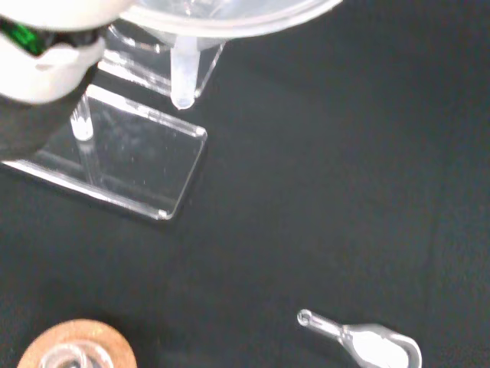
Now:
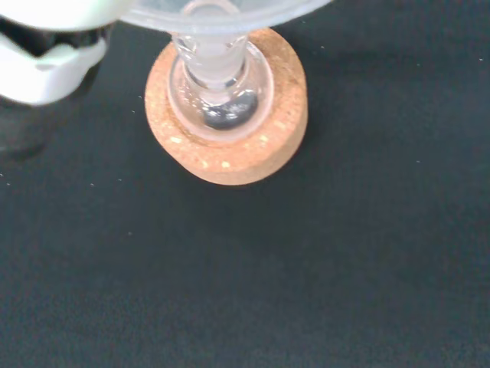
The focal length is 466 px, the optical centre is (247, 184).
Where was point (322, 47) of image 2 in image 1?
[158, 342]
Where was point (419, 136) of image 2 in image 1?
out of view
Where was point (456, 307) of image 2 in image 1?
out of view
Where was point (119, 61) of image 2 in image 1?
[3, 317]
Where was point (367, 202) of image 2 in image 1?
out of view
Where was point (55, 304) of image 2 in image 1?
out of view
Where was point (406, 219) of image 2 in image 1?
out of view
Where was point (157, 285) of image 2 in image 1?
out of view
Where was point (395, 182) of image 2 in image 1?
out of view
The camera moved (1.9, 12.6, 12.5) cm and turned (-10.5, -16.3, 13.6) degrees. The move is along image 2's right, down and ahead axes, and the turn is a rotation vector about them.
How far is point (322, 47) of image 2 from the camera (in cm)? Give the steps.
Same point in image 1: (158, 342)
Lens distortion: small
With the camera's turn undone = (158, 342) rotated by (10.5, 16.3, -13.6) degrees = (320, 251)
Disparity in y = 251 - 47 = 204 px
Pixels from centre = 251 - 184 = 67 px
Depth = (focal length * move down - pixels from centre * move ahead) / disparity = (466 * 12.6 - 67 * 12.5) / 204 = (5871.6 - 837.5) / 204 = 5034.1 / 204 = 24.7 cm
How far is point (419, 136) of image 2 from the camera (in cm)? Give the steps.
Same point in image 1: out of view, so can't triangulate
Depth ~ 23.2 cm
